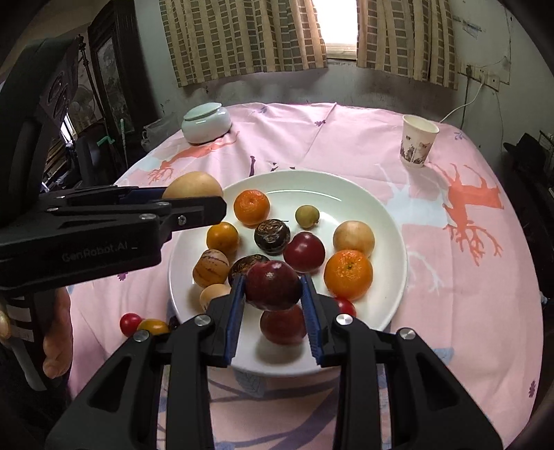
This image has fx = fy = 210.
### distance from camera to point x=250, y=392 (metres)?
0.148 metres

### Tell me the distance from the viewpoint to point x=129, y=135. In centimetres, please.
129.0 centimetres

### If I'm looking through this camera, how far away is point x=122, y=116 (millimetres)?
1197 millimetres

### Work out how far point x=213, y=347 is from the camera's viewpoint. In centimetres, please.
6.4 centimetres

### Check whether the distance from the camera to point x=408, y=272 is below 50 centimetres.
Yes

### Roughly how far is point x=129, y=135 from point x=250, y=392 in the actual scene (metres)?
1.831 metres

